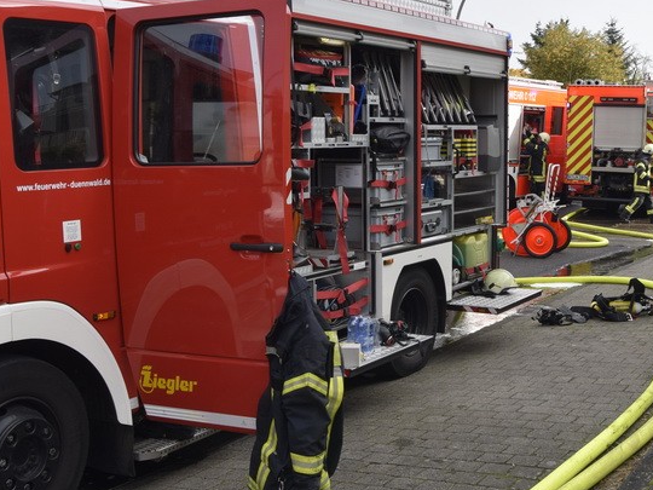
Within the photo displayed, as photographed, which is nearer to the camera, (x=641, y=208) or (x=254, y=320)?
(x=254, y=320)

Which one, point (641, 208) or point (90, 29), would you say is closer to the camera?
point (90, 29)

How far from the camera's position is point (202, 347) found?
5.53 m

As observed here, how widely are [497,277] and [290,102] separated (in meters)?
3.93

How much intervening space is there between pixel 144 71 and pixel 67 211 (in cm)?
89

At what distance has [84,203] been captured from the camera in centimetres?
553

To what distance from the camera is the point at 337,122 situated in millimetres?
6468

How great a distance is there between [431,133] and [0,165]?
11.8 feet

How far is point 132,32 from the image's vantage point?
563 cm

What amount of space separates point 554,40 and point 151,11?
42.6 m

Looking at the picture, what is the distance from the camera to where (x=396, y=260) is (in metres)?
7.22

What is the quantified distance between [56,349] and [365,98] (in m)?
2.71

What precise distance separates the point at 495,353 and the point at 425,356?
983 millimetres

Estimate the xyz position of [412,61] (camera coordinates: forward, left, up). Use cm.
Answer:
(717, -63, 135)

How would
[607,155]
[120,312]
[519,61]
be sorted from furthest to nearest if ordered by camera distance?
[519,61], [607,155], [120,312]

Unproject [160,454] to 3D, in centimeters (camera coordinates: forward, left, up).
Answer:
(559, 91, -116)

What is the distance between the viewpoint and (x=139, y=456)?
18.2 ft

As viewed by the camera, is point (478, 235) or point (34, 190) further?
point (478, 235)

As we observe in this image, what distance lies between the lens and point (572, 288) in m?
11.7

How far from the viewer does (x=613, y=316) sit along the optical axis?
949cm

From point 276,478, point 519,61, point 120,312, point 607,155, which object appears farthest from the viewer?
point 519,61

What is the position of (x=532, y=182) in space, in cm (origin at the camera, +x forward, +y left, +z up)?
(2060, -438, 134)

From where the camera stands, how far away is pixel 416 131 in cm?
724
